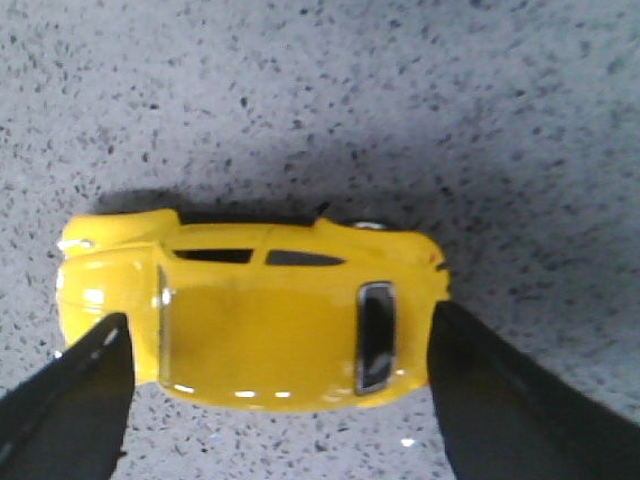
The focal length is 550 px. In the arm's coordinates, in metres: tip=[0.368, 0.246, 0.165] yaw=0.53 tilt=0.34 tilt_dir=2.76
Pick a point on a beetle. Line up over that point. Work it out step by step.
Beetle: at (260, 317)
Spot straight below the gripper: (298, 337)
Offset right in the picture ≈ -0.008 m
Offset up in the picture ≈ 0.005 m
Picture right, in the arm's axes = (cos(yaw), sin(yaw)) = (cos(0.53), sin(0.53)) = (0.863, 0.506)
Picture up, in the arm's axes = (-sin(yaw), cos(yaw)) = (-0.506, 0.863)
Move = offset right × picture right + offset up × picture up = -0.008 × (0.863, 0.506) + 0.005 × (-0.506, 0.863) = (-0.009, 0.000) m
New position = tip + move = (0.368, 0.246) + (-0.009, 0.000) = (0.359, 0.246) m
Length of the move = √((-0.009)² + 0.000²) = 0.009 m
Lined up before the move (within 0.02 m)? 0.009 < 0.02, so yes
